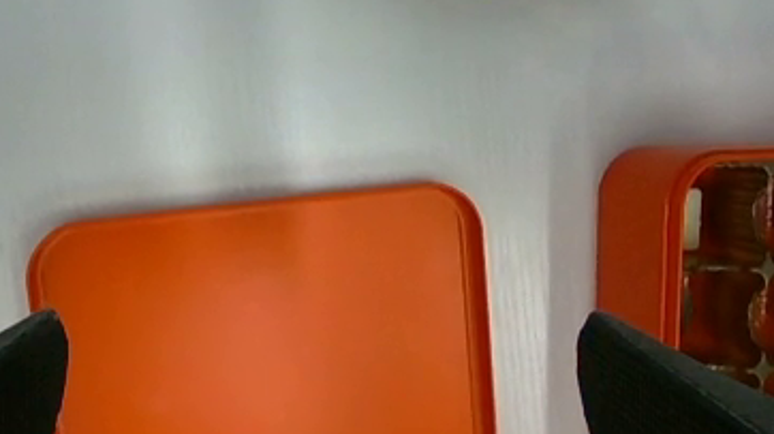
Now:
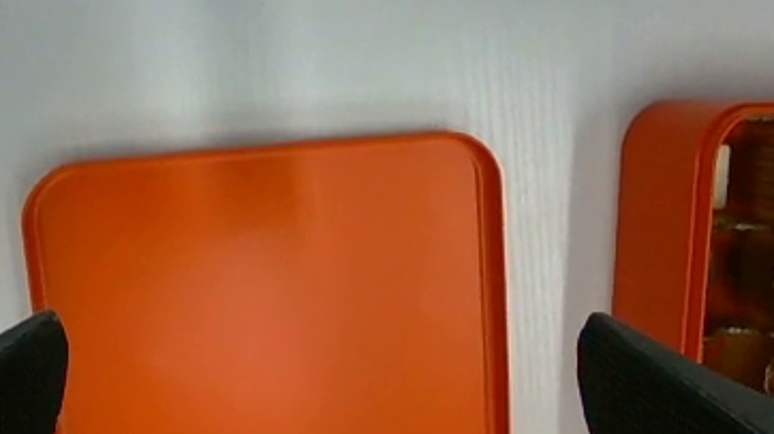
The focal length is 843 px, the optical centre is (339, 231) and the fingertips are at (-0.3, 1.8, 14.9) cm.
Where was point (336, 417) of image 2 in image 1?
out of view
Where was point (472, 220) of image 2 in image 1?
[457, 265]
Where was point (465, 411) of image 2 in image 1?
out of view
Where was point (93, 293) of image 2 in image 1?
[95, 345]
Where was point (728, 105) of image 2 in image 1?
[697, 152]
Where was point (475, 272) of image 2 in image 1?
[461, 315]
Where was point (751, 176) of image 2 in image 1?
[723, 218]
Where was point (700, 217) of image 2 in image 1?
[671, 257]
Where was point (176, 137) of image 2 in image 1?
[174, 196]
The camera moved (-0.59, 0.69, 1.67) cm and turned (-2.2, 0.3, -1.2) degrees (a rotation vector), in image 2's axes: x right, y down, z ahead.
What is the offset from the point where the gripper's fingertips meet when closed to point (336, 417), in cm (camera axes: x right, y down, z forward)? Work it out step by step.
Same point in image 1: out of view, so can't triangulate
Depth by eye: about 35.0 cm
Right of the camera = (x - centre x) * depth / focal length = (336 - 339) * 35.0 / 843 = -0.1 cm
Down from the camera = (y - centre y) * depth / focal length = (417 - 231) * 35.0 / 843 = 7.7 cm
From the fingertips = (right, down, depth) - fingertips = (-0.1, 7.7, 35.0) - (-0.3, 1.8, 14.9) = (0.2, 5.9, 20.1) cm
Would closing now pinch that exact spot? no
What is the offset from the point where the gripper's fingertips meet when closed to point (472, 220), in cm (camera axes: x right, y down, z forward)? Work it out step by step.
Same point in image 1: (457, 265)
Lens distortion: small
With the camera's turn undone = (457, 265) rotated by (2.2, -0.3, 1.2) degrees = (452, 235)
Parallax in x = 452 - 472 = -20 px
Pixels from centre = 452 - 339 = 113 px
Depth = (focal length * move right - pixels from centre * move ahead) / parallax = (843 * (-0.59) - 113 * 1.67) / (-20) = (-497.37 - 188.71) / (-20) = -686.08 / (-20) = 34.3 cm
Right of the camera = (x - centre x) * depth / focal length = (472 - 339) * 34.3 / 843 = 5.4 cm
Down from the camera = (y - centre y) * depth / focal length = (220 - 231) * 34.3 / 843 = -0.4 cm
From the fingertips = (right, down, depth) - fingertips = (5.4, -0.4, 34.3) - (-0.3, 1.8, 14.9) = (5.7, -2.2, 19.4) cm
Would closing now pinch that exact spot? no
